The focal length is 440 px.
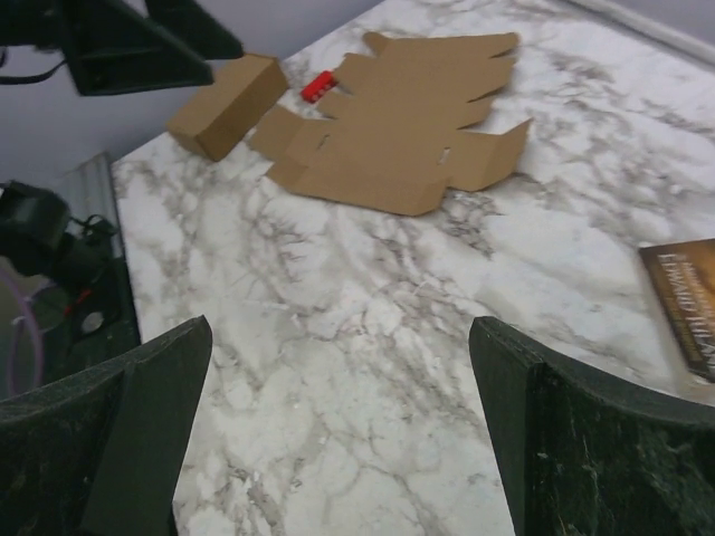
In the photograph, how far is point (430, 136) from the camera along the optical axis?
550 mm

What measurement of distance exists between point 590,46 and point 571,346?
1.354 ft

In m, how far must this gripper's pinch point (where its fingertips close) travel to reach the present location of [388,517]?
0.26

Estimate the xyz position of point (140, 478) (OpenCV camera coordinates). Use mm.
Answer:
(-50, 48, 100)

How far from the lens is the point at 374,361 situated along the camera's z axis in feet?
1.36

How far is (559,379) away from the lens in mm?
90

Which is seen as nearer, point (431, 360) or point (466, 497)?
point (466, 497)

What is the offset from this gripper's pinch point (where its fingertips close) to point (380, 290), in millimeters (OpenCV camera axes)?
(28, 3, 305)

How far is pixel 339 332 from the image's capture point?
443 millimetres

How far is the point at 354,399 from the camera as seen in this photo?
1.315 ft

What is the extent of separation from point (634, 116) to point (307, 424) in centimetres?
47.0

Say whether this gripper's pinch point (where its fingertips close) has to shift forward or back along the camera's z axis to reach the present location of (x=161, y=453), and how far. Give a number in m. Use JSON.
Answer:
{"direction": "back", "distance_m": 0.040}

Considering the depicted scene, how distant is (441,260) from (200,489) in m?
0.32

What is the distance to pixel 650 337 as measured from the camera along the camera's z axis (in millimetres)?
353

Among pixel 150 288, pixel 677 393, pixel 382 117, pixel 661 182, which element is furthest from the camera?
pixel 382 117

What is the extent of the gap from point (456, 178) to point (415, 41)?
299mm

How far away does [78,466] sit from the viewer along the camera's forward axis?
0.08 m

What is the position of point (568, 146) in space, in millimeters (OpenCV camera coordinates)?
(229, -135, 479)

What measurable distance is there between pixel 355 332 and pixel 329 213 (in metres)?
0.17

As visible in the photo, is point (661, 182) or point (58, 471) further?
point (661, 182)

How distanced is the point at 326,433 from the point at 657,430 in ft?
1.19

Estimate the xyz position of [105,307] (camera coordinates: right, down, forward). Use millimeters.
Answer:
(-324, 48, 557)

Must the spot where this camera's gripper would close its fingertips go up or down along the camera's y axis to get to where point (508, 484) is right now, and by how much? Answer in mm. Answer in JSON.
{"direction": "down", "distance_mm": 39}

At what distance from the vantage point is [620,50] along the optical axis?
1.753 ft

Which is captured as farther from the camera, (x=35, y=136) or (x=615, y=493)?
(x=35, y=136)

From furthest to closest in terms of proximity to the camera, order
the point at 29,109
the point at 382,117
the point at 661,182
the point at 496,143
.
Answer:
the point at 29,109 > the point at 382,117 > the point at 496,143 > the point at 661,182

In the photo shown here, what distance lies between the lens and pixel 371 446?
14.75 inches
